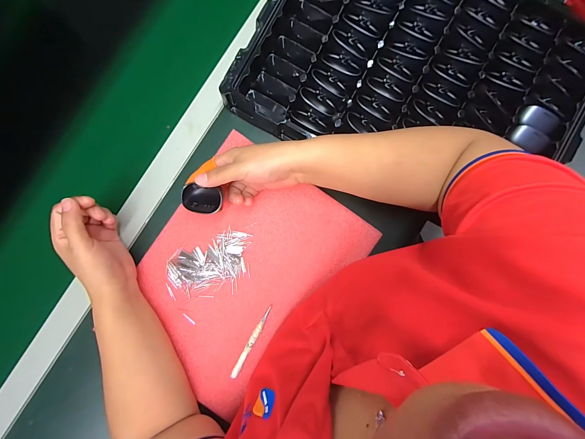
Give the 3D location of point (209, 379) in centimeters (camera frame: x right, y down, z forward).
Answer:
(-11.8, 22.9, 39.0)

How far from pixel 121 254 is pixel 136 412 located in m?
0.191

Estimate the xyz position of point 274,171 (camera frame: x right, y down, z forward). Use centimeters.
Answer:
(-2.0, -5.5, 31.3)

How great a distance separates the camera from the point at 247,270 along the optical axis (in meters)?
0.392

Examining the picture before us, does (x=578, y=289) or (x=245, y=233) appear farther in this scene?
(x=245, y=233)

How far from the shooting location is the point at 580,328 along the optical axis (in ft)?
0.438

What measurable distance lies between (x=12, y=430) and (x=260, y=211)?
18.84 inches

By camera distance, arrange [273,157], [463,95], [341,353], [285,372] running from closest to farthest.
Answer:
[341,353]
[285,372]
[273,157]
[463,95]

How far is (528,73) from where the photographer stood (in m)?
0.383

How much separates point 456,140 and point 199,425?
1.579 ft

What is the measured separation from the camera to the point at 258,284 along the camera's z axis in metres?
0.392

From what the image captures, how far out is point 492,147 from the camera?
0.291 m

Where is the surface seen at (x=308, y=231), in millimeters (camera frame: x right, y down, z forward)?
(23, 18, 398)

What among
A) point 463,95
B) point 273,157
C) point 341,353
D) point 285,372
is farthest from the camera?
point 463,95

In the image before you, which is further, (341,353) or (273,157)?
(273,157)

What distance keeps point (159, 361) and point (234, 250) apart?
0.171 metres

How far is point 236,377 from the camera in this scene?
38.9cm

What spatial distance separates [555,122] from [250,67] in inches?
16.94

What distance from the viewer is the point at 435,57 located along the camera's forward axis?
1.248 ft

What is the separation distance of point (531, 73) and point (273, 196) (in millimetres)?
401

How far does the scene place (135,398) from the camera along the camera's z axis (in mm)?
329

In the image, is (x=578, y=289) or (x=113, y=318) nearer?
(x=578, y=289)

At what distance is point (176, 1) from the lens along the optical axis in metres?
0.684
